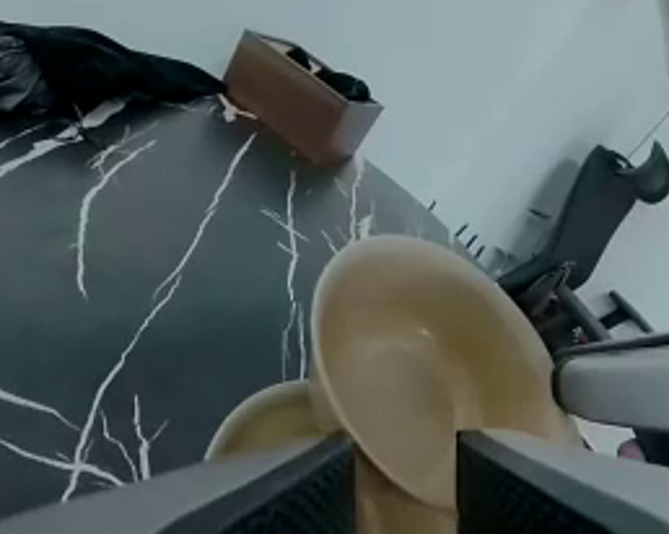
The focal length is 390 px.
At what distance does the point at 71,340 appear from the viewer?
19.5 centimetres

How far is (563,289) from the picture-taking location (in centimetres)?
103.5

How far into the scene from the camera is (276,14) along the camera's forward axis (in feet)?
1.767

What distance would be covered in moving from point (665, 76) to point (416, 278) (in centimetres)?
163.9

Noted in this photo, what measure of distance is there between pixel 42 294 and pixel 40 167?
0.123 meters

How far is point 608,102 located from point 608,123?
11.2cm

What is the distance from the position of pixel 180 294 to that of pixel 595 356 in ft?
0.788

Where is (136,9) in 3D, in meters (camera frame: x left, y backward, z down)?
(0.277, -0.446, -0.338)

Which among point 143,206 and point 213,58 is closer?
point 143,206

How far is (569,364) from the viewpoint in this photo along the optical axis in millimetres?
137

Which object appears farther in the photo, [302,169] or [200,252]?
[302,169]

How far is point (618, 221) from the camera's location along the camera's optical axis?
1.264 meters

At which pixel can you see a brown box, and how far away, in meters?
(302, 94), 0.491 meters

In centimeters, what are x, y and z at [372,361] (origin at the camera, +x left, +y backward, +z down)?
(-1.6, -16.7, 4.1)

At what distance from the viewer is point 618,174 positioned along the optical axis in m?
1.066

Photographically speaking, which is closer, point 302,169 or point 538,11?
point 302,169

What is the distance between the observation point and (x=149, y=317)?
0.760 ft

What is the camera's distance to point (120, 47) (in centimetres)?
37.2
